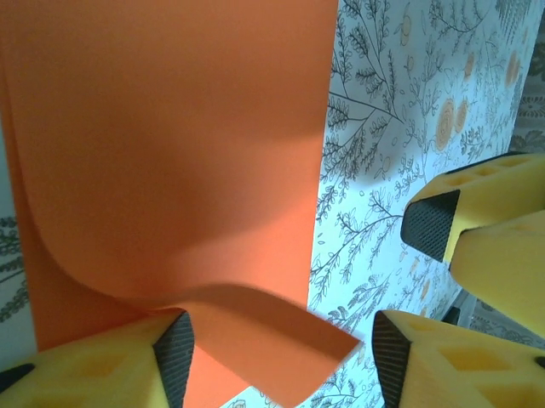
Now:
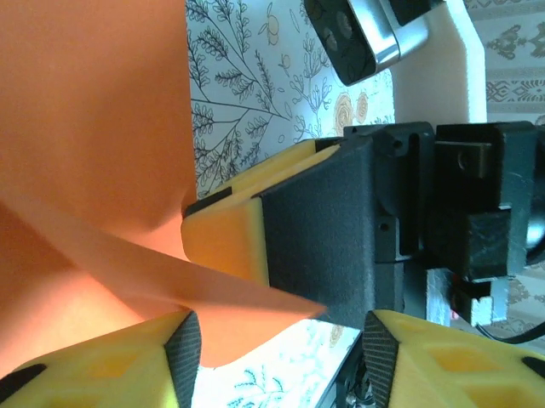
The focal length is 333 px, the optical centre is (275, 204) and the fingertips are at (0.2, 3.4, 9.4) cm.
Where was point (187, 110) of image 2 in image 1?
[325, 102]
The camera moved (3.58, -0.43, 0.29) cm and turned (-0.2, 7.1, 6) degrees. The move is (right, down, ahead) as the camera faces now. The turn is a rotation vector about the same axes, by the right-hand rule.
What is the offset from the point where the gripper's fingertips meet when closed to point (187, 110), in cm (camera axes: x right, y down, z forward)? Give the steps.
In image 1: (325, 102)
Lens distortion: small
Corrected for the turn = (325, 102) rotated by (0.2, -7.1, -6) degrees = (273, 99)
Parallax in x = 273 - 187 = 86 px
Pixels from centre = 273 - 275 = -2 px
Depth = (focal length * move right - pixels from centre * move ahead) / parallax = (333 * 3.58 - (-2) * 0.29) / 86 = (1192.14 - (-0.58)) / 86 = 1192.72 / 86 = 13.9 cm
Right of the camera = (x - centre x) * depth / focal length = (187 - 275) * 13.9 / 333 = -3.7 cm
Down from the camera = (y - centre y) * depth / focal length = (110 - 204) * 13.9 / 333 = -3.9 cm
From the fingertips = (right, down, depth) - fingertips = (-3.7, -3.9, 13.9) - (0.2, 3.4, 9.4) = (-3.9, -7.3, 4.5) cm
Would closing now pinch that exact spot? no
